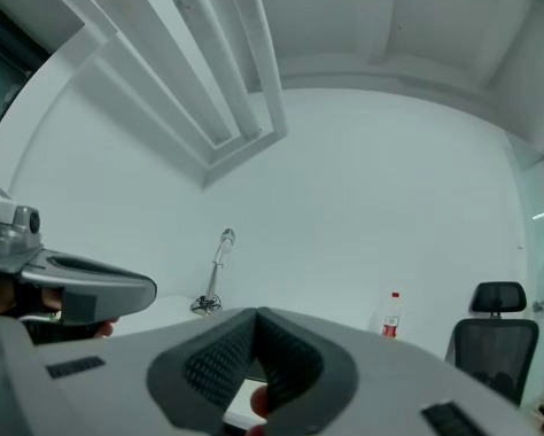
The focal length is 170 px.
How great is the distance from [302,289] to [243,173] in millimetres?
781

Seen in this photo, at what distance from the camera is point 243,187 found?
42.11 inches

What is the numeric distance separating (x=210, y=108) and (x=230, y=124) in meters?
0.21

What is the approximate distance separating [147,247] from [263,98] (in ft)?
4.63

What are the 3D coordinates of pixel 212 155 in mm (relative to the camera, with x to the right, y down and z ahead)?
(-437, -474, 1209)

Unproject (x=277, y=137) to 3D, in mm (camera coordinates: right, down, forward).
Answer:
(42, -559, 1138)

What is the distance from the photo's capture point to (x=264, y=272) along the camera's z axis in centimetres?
89.2

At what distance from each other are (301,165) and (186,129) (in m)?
0.75

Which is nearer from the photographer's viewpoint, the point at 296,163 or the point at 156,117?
the point at 156,117

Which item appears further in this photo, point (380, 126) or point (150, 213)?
point (380, 126)

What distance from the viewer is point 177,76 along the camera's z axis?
0.71 meters

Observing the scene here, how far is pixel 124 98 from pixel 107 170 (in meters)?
0.34

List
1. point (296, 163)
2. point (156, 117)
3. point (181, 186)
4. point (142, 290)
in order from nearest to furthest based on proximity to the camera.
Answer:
point (142, 290)
point (156, 117)
point (181, 186)
point (296, 163)

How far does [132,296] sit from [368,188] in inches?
41.77

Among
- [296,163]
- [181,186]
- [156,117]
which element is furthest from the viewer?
[296,163]

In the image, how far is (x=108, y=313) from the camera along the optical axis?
79 millimetres

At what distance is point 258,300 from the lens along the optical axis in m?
0.85

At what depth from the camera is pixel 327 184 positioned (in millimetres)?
965

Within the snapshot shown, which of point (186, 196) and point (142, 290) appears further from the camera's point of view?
point (186, 196)

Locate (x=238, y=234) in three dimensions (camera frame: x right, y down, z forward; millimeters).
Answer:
(-196, 97, 985)

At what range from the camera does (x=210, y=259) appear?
97.4cm

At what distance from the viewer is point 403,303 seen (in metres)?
0.71

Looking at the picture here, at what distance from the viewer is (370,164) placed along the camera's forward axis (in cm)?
94.8
